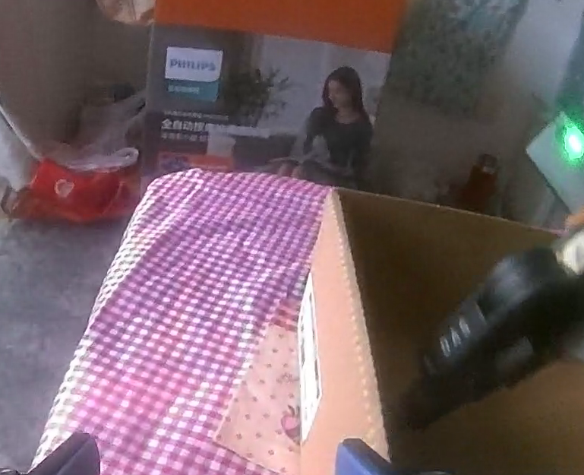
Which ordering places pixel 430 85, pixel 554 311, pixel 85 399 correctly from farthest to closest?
pixel 430 85 → pixel 85 399 → pixel 554 311

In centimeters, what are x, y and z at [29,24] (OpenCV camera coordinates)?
(-55.0, -48.4, 109.1)

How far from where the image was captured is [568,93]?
1.52 metres

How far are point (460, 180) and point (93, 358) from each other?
1.58 m

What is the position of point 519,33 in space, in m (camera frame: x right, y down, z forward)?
(0.691, -0.622, 1.542)

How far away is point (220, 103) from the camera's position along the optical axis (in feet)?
3.32

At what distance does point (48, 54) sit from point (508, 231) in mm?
1199

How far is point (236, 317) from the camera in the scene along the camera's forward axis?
0.40 m

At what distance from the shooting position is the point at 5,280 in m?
1.04

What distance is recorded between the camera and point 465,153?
5.661 ft

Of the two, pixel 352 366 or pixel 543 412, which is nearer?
pixel 352 366

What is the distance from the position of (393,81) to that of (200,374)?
1.45m

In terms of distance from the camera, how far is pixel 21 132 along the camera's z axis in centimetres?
110.8

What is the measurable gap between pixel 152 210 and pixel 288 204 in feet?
0.42

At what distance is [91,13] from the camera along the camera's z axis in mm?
1458

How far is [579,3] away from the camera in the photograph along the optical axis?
1.47 metres

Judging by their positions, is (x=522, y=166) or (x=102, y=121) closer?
(x=102, y=121)

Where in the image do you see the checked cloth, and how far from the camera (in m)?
[194,300], 0.402 m
